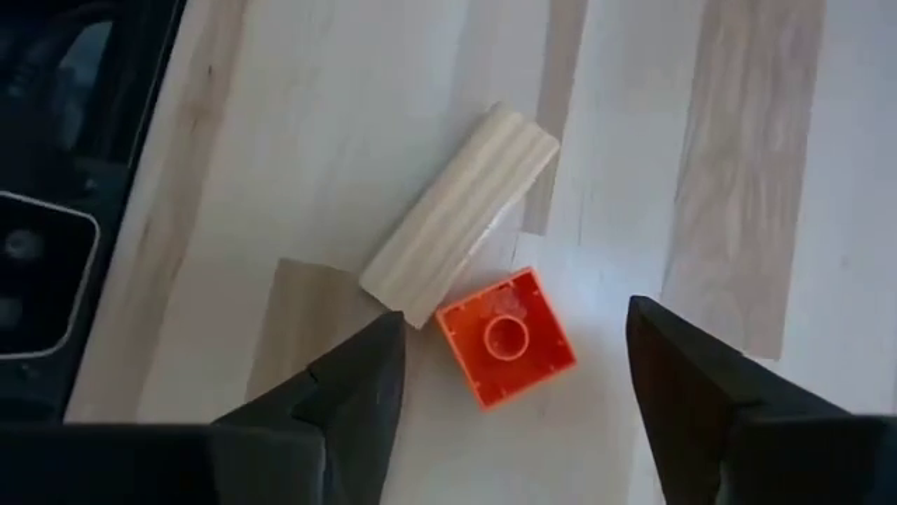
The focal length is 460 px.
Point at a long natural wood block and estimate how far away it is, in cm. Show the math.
Position in the image: (487, 177)
Endpoints: (387, 306), (530, 121)
Size in pixels = √((530 - 387)² + (306 - 121)²) = 234 px
Real size ≈ 7.3 cm
Depth = focal length · real size / size in pixels = 460 · 7.3 / 234 = 14.4 cm
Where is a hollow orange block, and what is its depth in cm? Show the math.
Position in the image: (502, 330)
Endpoints: (483, 291), (530, 386)
Size in pixels = √((530 - 483)² + (386 - 291)²) = 106 px
Real size ≈ 3.0 cm
Depth = focal length · real size / size in pixels = 460 · 3.0 / 106 = 13.0 cm
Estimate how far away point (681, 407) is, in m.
0.07
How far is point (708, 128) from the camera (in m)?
0.16
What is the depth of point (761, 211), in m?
0.16
